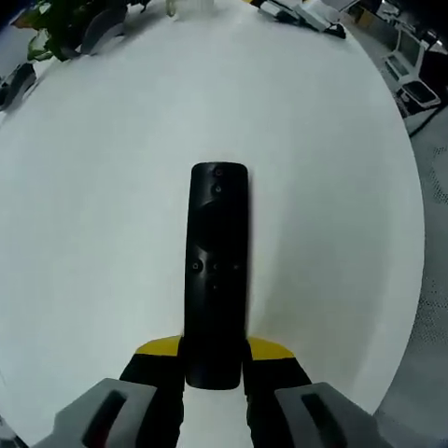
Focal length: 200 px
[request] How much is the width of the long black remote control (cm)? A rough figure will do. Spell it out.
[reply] three centimetres
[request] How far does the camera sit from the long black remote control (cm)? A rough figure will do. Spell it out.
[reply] ten centimetres
